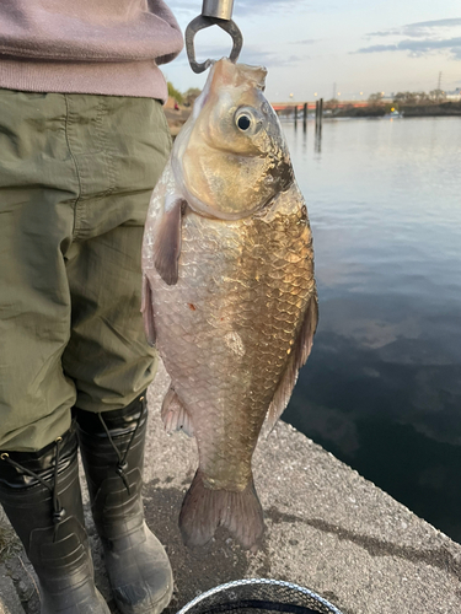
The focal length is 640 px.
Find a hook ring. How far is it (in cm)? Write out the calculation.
Location: (205, 25)
Opposite edges: (186, 48), (239, 31)
Span in the image = sqrt((239 - 186)**2 + (48 - 31)**2) = 56 px
Physical span ~ 4.2 cm
Depth = focal length * physical span / span in the image = 640 * 4.2 / 56 = 48.0 cm
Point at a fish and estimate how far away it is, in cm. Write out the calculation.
Location: (230, 294)
Opposite edges: (230, 62), (241, 544)
Span in the image = sqrt((241 - 230)**2 + (544 - 62)**2) = 482 px
Physical span ~ 39.7 cm
Depth = focal length * physical span / span in the image = 640 * 39.7 / 482 = 52.7 cm
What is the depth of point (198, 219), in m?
0.52
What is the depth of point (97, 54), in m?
0.55
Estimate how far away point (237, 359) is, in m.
0.54
